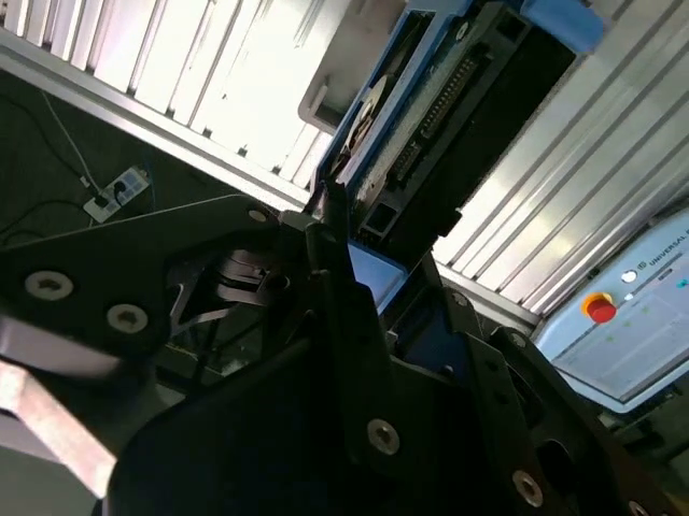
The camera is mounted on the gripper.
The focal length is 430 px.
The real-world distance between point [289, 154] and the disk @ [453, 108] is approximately 36.5 cm.
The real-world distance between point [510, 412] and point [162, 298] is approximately 6.8 cm.
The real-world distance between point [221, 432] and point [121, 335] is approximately 2.0 cm.
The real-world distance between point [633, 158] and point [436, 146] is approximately 46.5 cm.
